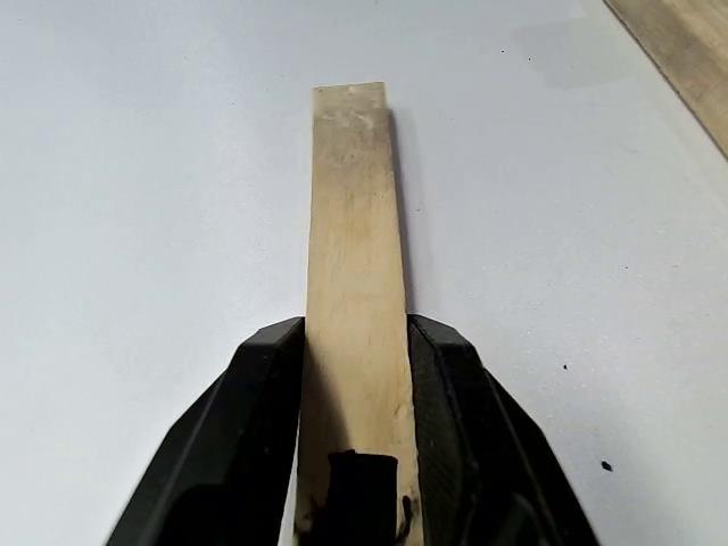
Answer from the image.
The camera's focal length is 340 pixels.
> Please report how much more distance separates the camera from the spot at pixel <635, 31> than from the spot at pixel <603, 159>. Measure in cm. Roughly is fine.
approximately 2cm
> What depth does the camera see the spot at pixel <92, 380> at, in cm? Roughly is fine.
approximately 11cm
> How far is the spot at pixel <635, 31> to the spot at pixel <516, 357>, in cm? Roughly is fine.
approximately 16cm
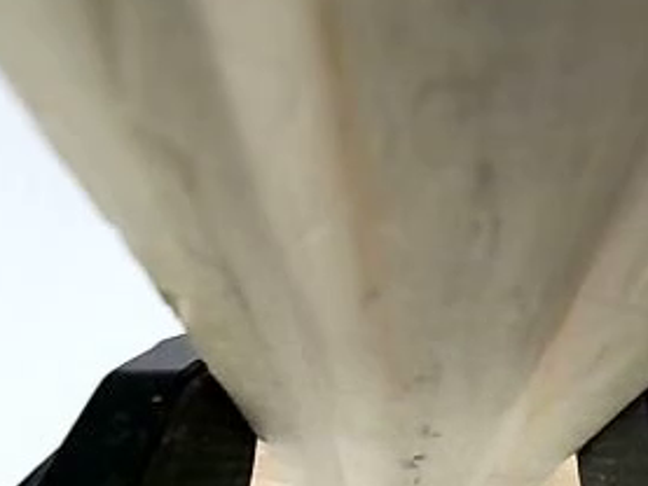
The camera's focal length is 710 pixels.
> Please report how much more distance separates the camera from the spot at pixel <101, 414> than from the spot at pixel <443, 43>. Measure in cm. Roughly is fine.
approximately 3cm
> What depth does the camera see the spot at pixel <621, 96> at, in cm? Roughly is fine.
approximately 4cm
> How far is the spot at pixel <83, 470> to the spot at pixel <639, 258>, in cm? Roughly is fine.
approximately 5cm
